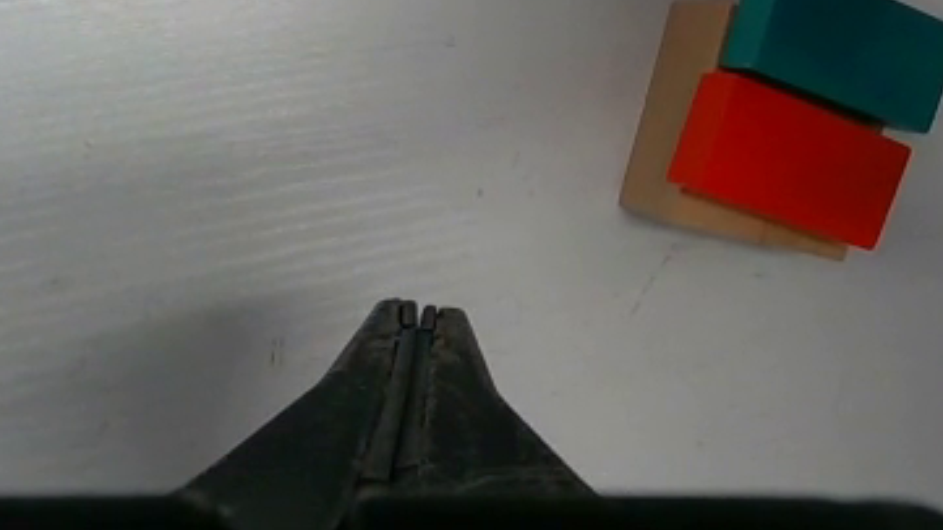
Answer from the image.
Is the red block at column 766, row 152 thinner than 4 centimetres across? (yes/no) Yes
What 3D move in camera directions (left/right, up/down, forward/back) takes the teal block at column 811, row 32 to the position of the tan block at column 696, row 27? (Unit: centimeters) left by 2.0; up by 0.4; forward by 1.7
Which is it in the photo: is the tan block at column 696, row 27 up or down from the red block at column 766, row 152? up
